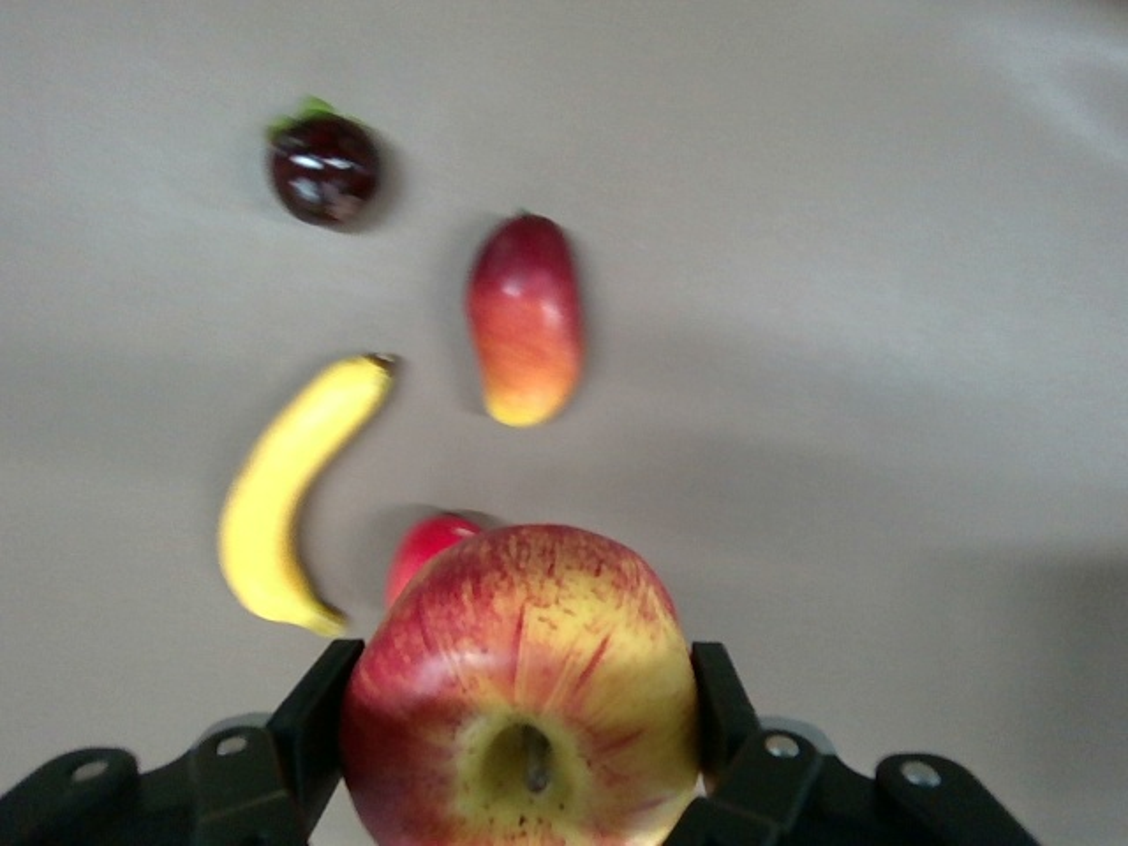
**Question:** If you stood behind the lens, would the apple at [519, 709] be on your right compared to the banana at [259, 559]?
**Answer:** Yes.

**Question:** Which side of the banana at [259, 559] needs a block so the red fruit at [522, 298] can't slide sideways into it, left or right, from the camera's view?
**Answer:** Right.

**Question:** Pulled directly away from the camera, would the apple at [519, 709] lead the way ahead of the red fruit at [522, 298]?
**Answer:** No.

